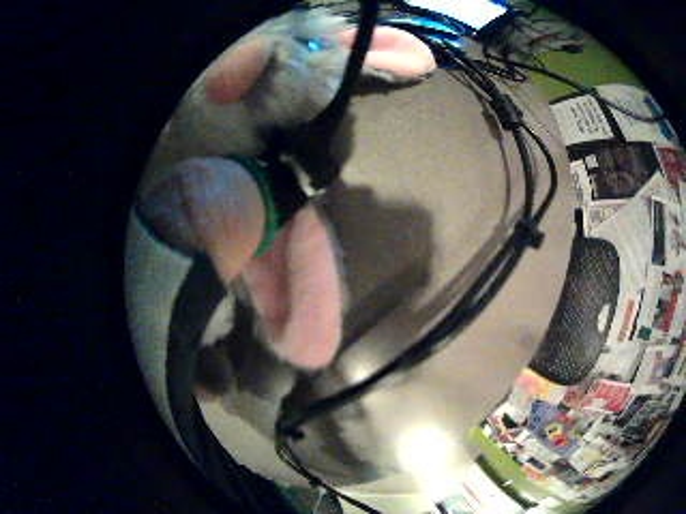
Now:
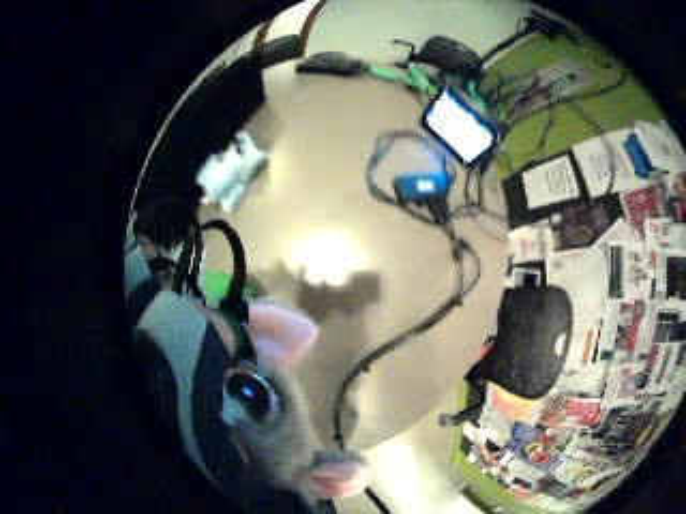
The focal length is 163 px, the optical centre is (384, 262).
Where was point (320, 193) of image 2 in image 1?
out of view
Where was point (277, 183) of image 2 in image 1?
out of view
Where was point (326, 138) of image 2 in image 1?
out of view
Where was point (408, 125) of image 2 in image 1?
out of view
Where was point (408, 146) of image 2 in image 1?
out of view
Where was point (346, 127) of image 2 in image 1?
out of view
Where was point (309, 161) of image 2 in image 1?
out of view
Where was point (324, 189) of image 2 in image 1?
out of view
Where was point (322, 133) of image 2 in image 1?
out of view
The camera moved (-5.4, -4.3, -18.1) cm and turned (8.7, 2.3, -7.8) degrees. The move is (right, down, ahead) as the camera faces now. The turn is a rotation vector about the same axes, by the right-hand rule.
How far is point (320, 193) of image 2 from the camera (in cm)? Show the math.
Match in image 1: out of view, so can't triangulate
Depth: about 20.3 cm
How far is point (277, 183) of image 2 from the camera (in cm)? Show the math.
Match in image 1: out of view, so can't triangulate
Depth: about 18.5 cm
